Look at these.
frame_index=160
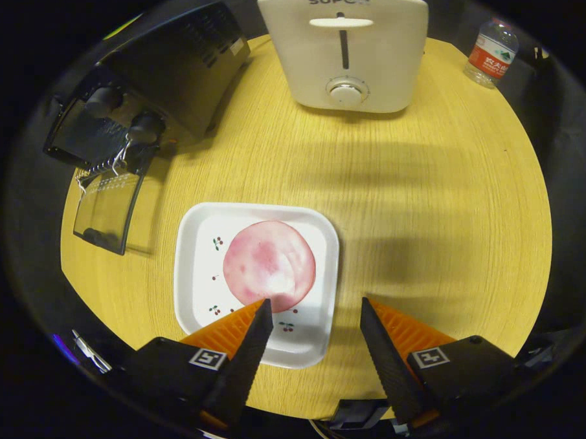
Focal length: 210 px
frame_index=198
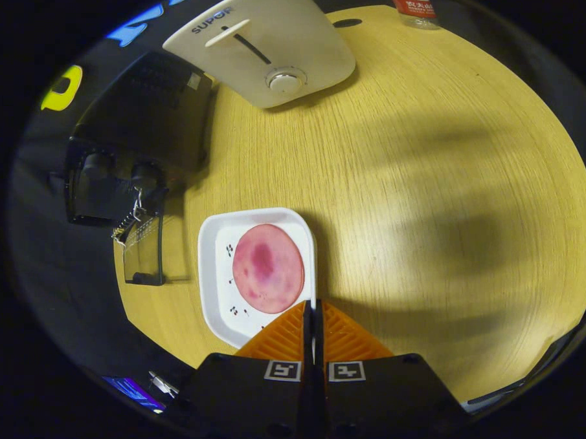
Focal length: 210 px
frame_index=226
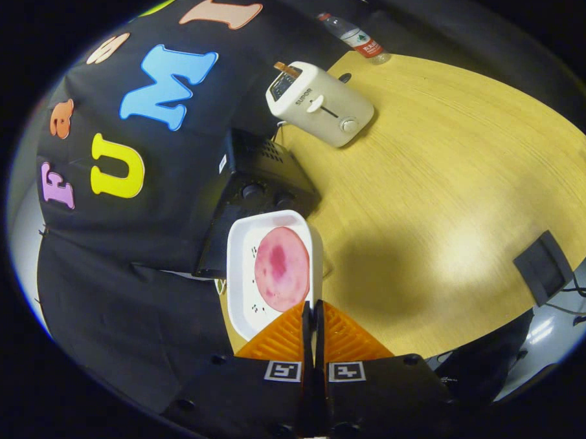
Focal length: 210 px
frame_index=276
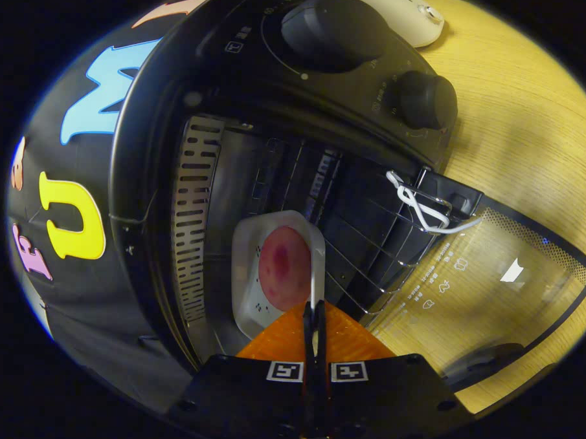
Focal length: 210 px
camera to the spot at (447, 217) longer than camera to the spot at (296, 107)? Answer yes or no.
Yes
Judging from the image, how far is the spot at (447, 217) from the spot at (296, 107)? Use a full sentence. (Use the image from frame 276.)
Measured point to point, the spot at (447, 217) and the spot at (296, 107) are 4.1 inches apart.
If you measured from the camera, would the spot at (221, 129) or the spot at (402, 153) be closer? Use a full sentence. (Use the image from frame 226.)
Between the spot at (221, 129) and the spot at (402, 153), the one that comes first in depth is the spot at (402, 153).
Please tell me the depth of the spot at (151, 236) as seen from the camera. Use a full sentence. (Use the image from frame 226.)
The camera sees the spot at (151, 236) at a depth of 32.1 inches.
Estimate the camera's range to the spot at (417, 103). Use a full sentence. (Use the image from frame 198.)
The spot at (417, 103) has a depth from the camera of 5.1 inches.
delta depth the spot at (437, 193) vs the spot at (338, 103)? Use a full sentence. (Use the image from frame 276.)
Along the optical axis, the spot at (437, 193) is offset behind the spot at (338, 103) by 2.0 inches.
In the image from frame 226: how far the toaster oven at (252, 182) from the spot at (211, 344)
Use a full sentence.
The distance separating the toaster oven at (252, 182) and the spot at (211, 344) is roughly 33.6 inches.
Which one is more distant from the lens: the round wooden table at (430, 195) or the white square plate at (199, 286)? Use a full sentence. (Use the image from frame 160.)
Of the pair the round wooden table at (430, 195) and the white square plate at (199, 286), the one farther out is the white square plate.
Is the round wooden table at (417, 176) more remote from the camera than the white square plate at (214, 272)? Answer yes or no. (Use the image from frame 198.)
No
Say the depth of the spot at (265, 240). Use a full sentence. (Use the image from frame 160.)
The distance from the camera to the spot at (265, 240) comes out to 6.7 inches.
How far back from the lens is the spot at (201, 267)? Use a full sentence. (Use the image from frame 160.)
The distance between the lens and the spot at (201, 267) is 7.3 inches.
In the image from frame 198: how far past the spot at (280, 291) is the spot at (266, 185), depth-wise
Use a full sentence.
Behind the spot at (280, 291), at a greater camera distance, sits the spot at (266, 185), by 1.5 inches.
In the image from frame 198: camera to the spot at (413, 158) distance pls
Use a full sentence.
The z-distance from the camera to the spot at (413, 158) is 5.1 inches.
